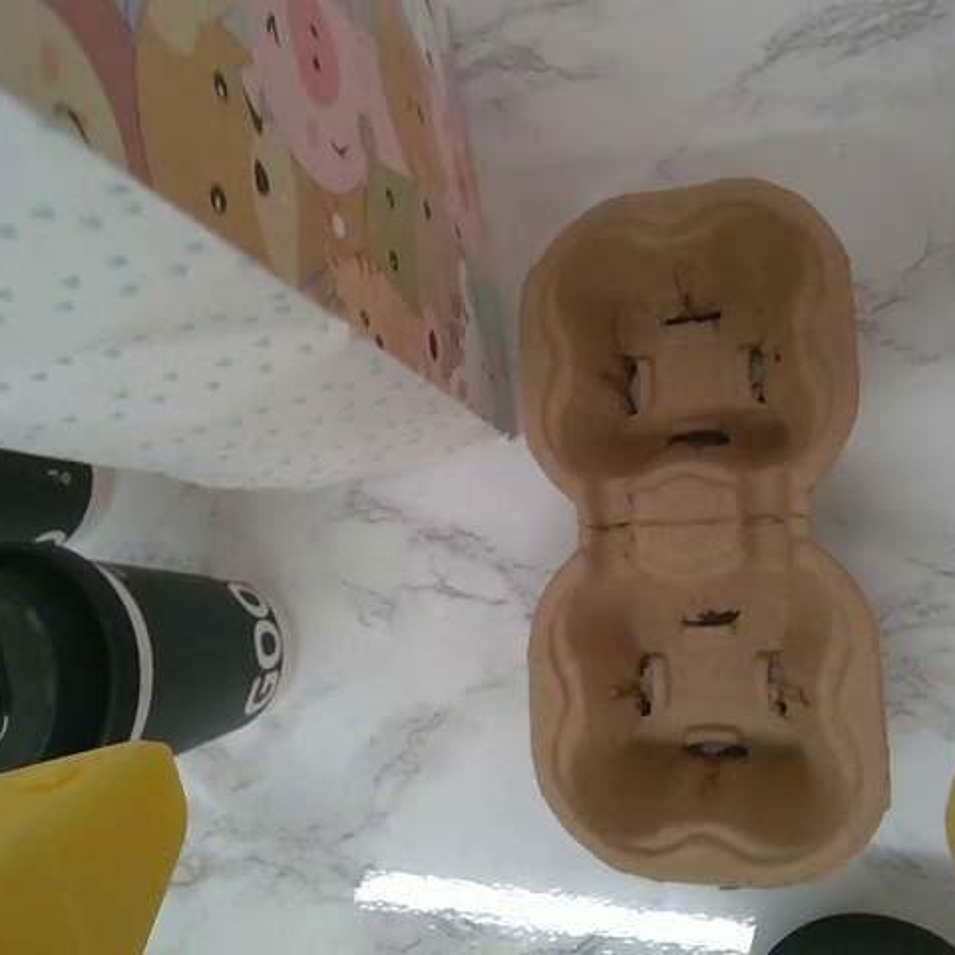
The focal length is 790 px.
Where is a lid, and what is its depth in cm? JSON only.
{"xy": [14, 635], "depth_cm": 22.8}
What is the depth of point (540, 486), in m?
0.317
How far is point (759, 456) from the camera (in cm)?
25.5
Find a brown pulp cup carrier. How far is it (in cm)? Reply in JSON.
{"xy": [709, 737], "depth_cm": 26.8}
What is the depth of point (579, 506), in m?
0.253
